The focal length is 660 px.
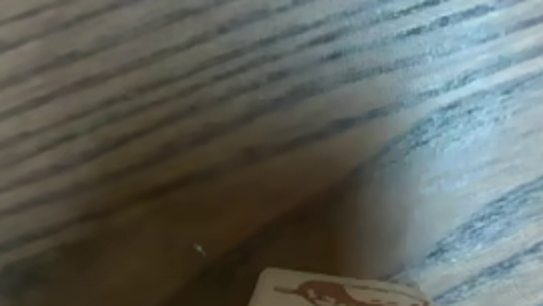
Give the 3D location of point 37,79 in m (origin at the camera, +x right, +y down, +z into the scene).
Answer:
(-0.040, -0.012, 0.118)

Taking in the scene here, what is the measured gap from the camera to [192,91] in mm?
116

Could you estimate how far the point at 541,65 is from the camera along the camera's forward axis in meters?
0.111

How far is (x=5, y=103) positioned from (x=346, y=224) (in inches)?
2.49

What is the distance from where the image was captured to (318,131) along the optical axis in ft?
0.377

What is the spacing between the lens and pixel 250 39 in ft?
0.378

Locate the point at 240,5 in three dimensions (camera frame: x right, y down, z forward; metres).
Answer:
(-0.005, -0.025, 0.115)

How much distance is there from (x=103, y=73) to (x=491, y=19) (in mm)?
68

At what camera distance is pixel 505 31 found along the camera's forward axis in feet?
0.367

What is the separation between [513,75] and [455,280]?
1.48 inches

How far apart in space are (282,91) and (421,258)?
38mm

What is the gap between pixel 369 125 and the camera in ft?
0.374

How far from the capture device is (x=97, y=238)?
118 millimetres

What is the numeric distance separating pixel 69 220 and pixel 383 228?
56 millimetres

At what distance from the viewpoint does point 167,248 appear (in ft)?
0.385

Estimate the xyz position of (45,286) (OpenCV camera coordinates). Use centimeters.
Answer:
(-4.0, 2.4, 11.9)

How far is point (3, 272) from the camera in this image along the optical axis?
0.120 metres
